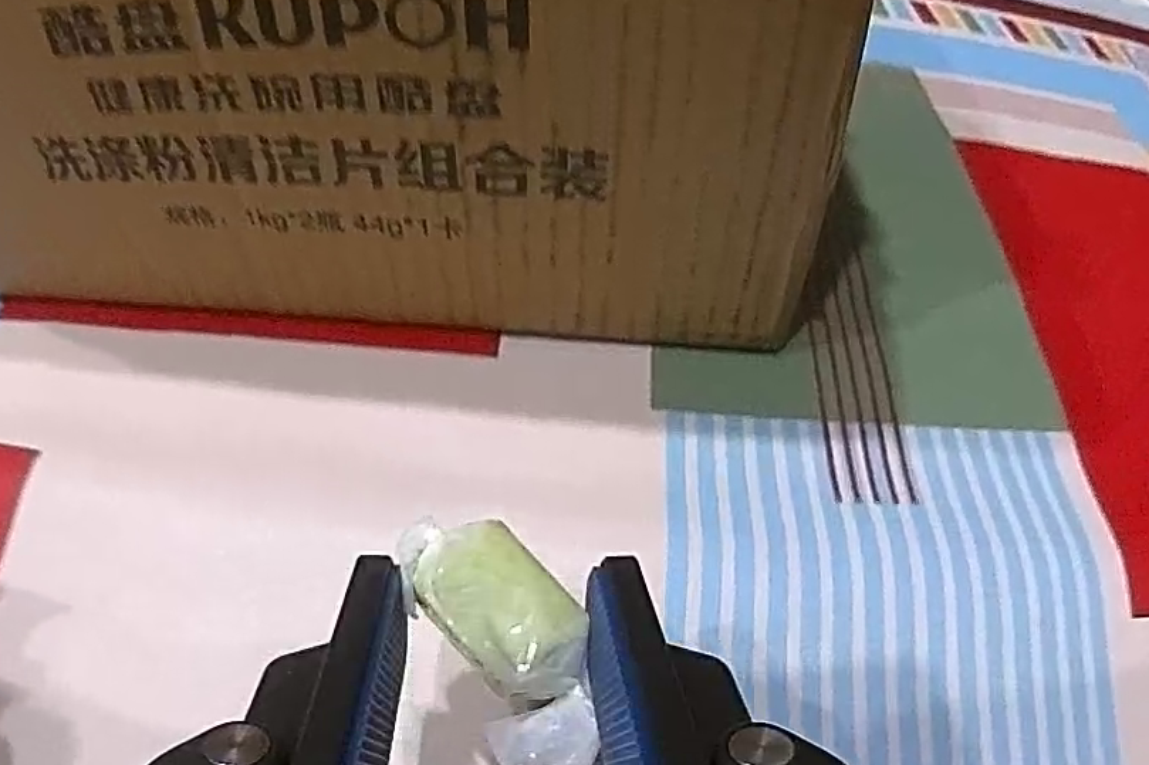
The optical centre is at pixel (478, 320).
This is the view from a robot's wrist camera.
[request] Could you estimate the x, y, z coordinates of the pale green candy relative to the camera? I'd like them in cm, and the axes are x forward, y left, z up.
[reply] (11.7, 0.2, -3.2)
